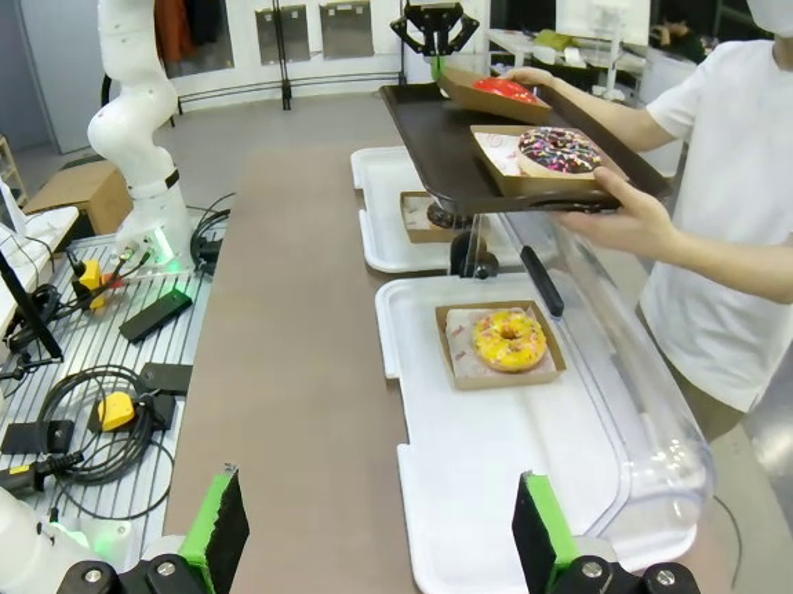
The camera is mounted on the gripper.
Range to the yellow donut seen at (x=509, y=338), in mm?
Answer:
about 617 millimeters
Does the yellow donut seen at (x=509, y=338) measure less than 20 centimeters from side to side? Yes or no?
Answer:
yes
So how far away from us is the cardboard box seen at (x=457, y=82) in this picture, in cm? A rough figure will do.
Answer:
about 62 centimeters
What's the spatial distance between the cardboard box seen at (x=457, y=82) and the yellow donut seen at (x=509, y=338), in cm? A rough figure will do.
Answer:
about 36 centimeters
